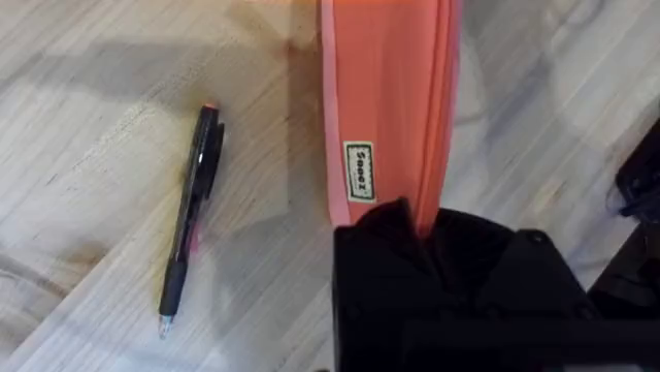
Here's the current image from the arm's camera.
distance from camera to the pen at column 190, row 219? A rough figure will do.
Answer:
approximately 9 in
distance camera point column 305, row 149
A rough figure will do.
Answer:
approximately 10 in
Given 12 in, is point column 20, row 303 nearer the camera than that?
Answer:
yes
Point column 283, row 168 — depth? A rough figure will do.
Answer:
approximately 10 in
